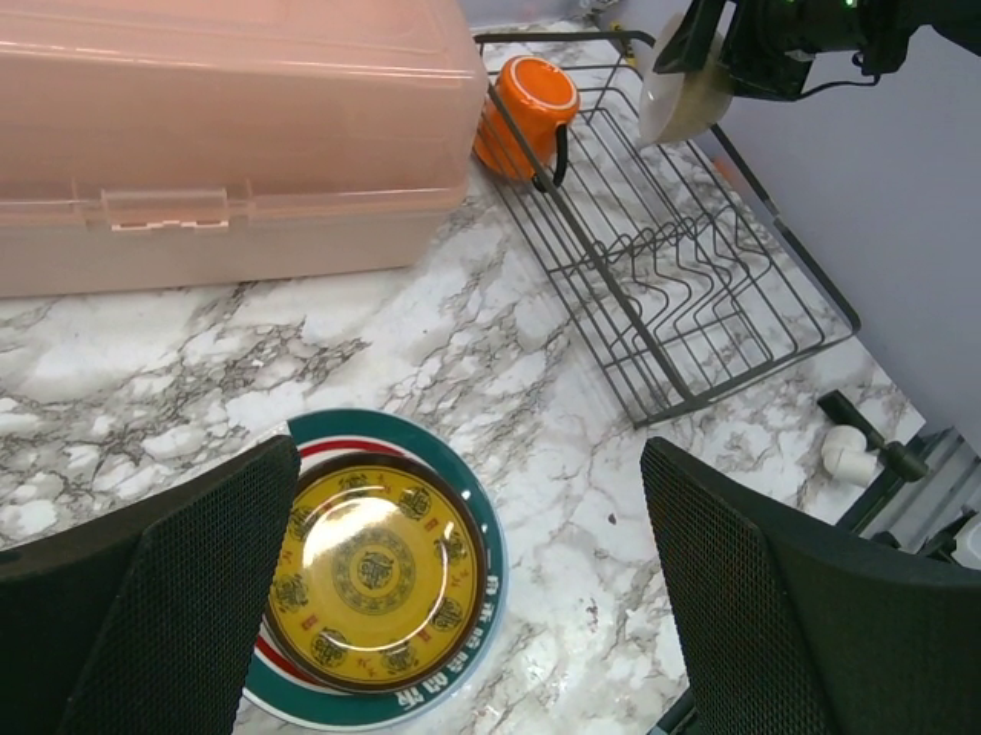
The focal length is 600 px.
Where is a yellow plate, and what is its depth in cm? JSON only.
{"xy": [379, 582], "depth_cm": 38.8}
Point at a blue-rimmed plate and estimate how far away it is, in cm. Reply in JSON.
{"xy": [325, 435], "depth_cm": 41.1}
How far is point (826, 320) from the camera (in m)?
0.735
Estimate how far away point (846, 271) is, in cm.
74.1
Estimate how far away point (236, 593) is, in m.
0.113
